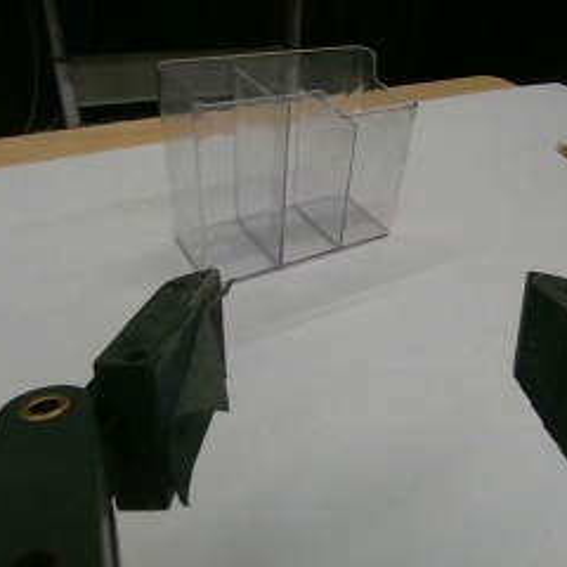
[request] How much is the width of the organizer at (284, 124)? Report lengths in inches.
[reply] 5.2 in
[request] Camera distance of the organizer at (284, 124)? Report lengths in inches.
[reply] 9.4 in
